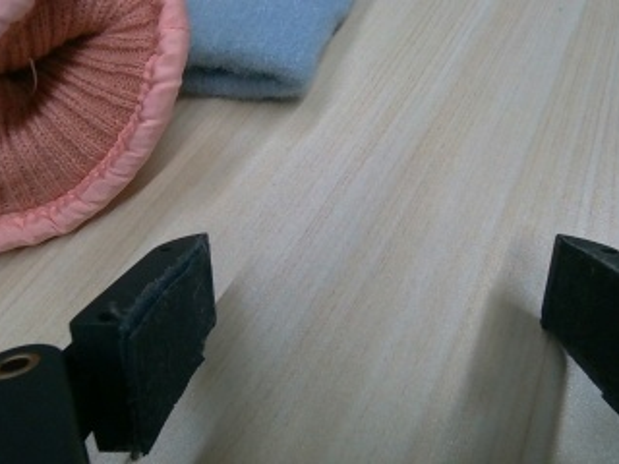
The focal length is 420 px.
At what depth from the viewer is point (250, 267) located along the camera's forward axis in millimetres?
111

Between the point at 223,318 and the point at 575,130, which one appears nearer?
the point at 223,318

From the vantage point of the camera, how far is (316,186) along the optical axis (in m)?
0.122

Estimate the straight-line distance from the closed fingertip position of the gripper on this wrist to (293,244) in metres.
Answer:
0.023

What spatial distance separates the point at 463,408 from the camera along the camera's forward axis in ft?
0.302

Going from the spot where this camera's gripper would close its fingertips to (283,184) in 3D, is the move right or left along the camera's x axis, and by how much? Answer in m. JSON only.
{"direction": "left", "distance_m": 0.026}

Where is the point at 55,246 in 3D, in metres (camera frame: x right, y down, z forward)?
(-0.067, 0.004, 0.117)

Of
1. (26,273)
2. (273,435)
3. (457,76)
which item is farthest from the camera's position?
(457,76)

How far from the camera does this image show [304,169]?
0.408 ft

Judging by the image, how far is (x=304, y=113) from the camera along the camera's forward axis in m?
0.135

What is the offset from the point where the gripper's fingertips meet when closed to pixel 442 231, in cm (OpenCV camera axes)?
(1.8, -0.8, 0.0)

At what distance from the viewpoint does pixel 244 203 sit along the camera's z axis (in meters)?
0.120

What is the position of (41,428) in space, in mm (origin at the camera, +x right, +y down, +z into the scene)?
(-30, 22, 49)

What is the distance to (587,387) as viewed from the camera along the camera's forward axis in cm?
9.2

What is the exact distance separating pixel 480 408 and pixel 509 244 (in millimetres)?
44

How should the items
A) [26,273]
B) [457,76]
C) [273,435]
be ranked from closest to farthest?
[273,435], [26,273], [457,76]

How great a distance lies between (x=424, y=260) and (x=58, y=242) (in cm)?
9.8

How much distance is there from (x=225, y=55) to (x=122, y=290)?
8.3 centimetres

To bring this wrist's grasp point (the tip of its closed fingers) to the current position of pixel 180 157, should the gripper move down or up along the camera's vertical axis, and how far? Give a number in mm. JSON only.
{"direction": "up", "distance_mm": 30}

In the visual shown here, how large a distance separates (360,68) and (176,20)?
65mm

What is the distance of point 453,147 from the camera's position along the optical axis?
12.5 centimetres

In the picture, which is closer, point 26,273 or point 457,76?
point 26,273

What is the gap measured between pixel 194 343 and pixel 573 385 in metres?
0.085

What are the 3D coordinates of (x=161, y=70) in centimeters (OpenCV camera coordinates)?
(-3.5, -3.8, 10.2)

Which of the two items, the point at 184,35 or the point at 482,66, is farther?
the point at 482,66

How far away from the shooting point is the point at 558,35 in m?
0.146
